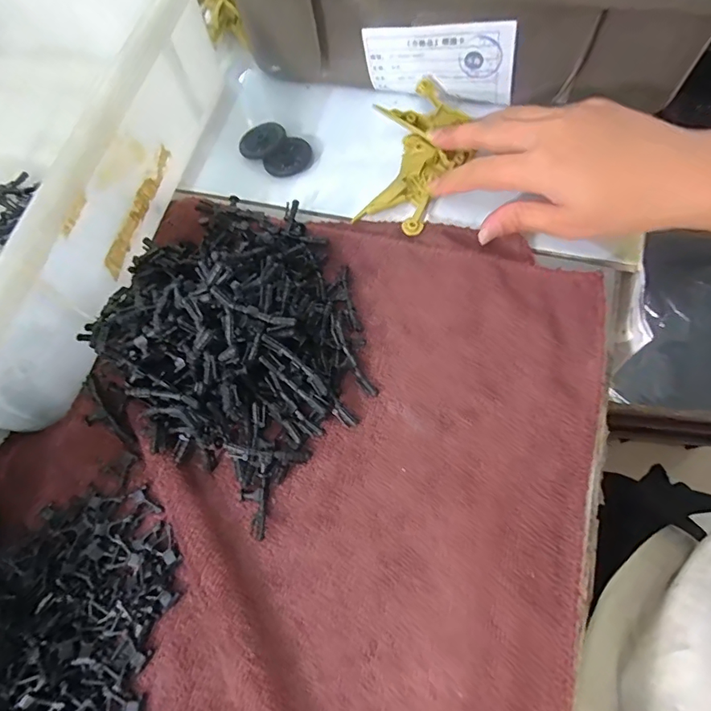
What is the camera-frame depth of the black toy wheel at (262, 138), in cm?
35.9
